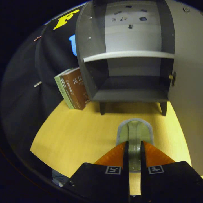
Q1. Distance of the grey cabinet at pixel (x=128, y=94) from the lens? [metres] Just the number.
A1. 0.355

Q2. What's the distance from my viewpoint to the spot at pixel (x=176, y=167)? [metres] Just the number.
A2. 0.040

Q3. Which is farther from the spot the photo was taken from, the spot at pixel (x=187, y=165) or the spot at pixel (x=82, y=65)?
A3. spot at pixel (x=82, y=65)

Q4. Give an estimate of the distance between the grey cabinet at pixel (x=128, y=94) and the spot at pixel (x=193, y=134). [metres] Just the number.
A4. 0.282

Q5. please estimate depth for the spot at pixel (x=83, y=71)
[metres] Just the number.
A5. 0.333

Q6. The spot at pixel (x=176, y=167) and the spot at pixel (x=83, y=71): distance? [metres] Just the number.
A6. 0.377

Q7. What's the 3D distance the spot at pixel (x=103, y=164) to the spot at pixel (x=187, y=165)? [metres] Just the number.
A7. 0.089

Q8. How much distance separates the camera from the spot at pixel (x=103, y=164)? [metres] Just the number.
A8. 0.083

